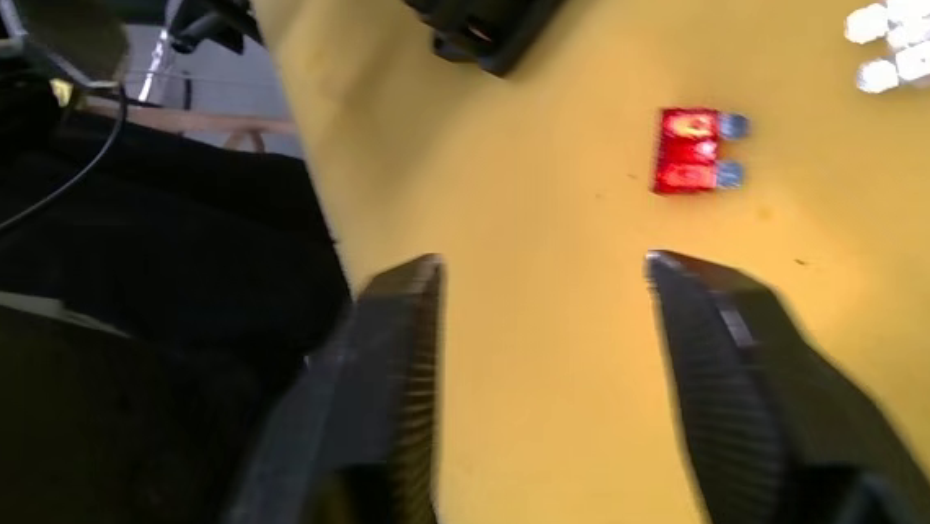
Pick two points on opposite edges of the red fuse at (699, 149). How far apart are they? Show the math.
True size ≈ 1.7 cm
Opposite edges: (695, 191), (704, 110)
Size in pixels = √((704 - 695)² + (191 - 110)²) = 81 px
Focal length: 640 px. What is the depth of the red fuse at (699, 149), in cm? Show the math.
Depth = focal length · true size / size in pixels = 640 · 1.7 / 81 = 13.4 cm
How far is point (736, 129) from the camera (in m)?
0.13
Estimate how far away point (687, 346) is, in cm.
8.3
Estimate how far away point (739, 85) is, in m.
0.13
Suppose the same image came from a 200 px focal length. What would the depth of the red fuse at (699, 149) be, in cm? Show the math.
Depth = focal length · true size / size in pixels = 200 · 1.7 / 81 = 4.2 cm
